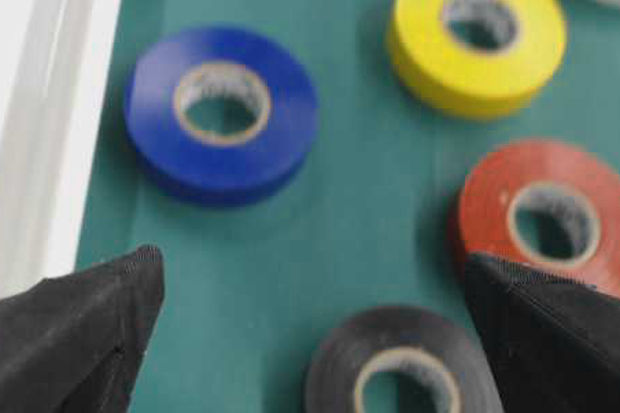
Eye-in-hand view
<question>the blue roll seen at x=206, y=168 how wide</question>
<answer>roughly 73 mm</answer>
